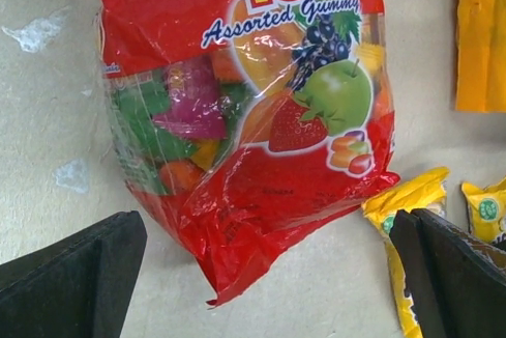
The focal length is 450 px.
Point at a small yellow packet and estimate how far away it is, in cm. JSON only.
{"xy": [498, 204], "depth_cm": 32.1}
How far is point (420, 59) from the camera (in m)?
0.305
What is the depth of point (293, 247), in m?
0.276
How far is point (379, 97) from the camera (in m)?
0.212
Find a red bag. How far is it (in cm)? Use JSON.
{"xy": [251, 104], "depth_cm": 17.3}
